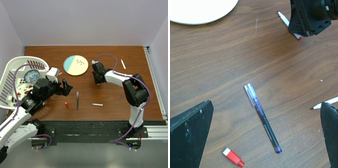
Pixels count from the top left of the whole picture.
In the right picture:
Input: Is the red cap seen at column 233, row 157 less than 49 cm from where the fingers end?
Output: yes
